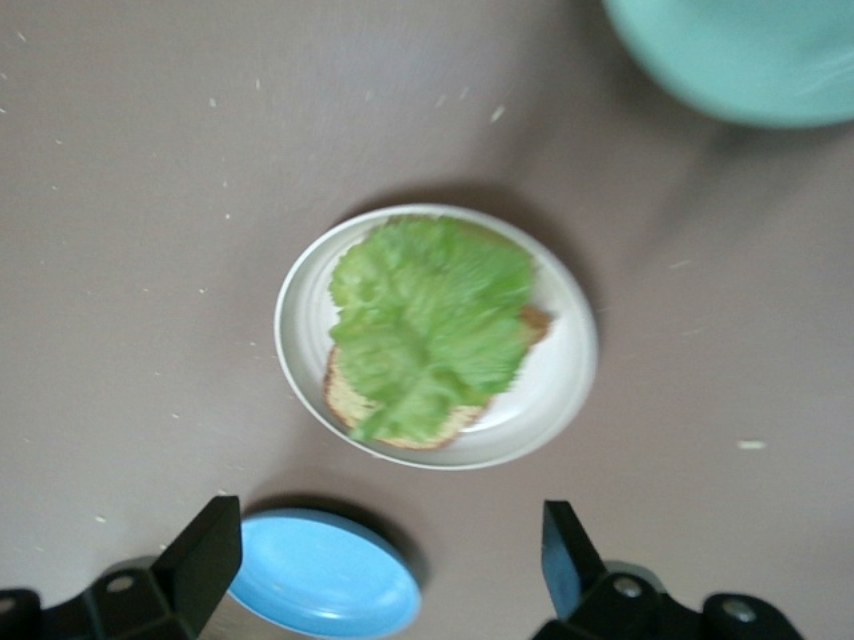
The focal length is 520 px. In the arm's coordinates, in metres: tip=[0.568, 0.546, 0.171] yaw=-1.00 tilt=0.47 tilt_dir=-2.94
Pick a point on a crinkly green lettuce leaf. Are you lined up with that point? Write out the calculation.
Crinkly green lettuce leaf: at (431, 294)
Where the gripper would land: (456, 285)
Offset right in the image ≈ -0.014 m
Offset up in the image ≈ -0.007 m
Image right, in the arm's axes = (cos(yaw), sin(yaw)) = (cos(-1.00), sin(-1.00)) = (0.540, -0.841)
Image up, in the arm's axes = (-sin(yaw), cos(yaw)) = (0.841, 0.540)
Move = offset right * image right + offset up * image up = -0.014 * (0.540, -0.841) + (-0.007) * (0.841, 0.540) = (-0.013, 0.008) m
New position = tip + move = (0.568, 0.546) + (-0.013, 0.008) = (0.555, 0.554) m
Length of the move = sqrt((-0.013)^2 + 0.008^2) = 0.015 m
Lined up (within 0.02 m)? 0.015 < 0.02, so yes
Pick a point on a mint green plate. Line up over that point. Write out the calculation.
Mint green plate: at (766, 63)
Where the gripper would land: (456, 285)
Offset right in the image ≈ 0.136 m
Offset up in the image ≈ 0.115 m
Image right, in the arm's axes = (cos(yaw), sin(yaw)) = (cos(-1.00), sin(-1.00)) = (0.540, -0.841)
Image up, in the arm's axes = (-sin(yaw), cos(yaw)) = (0.841, 0.540)
Move = offset right * image right + offset up * image up = 0.136 * (0.540, -0.841) + 0.115 * (0.841, 0.540) = (0.170, -0.052) m
New position = tip + move = (0.568, 0.546) + (0.170, -0.052) = (0.738, 0.494) m
Length of the move = sqrt(0.170^2 + (-0.052)^2) = 0.178 m
Lined up before the move (within 0.02 m)? 0.178 >= 0.02, so no
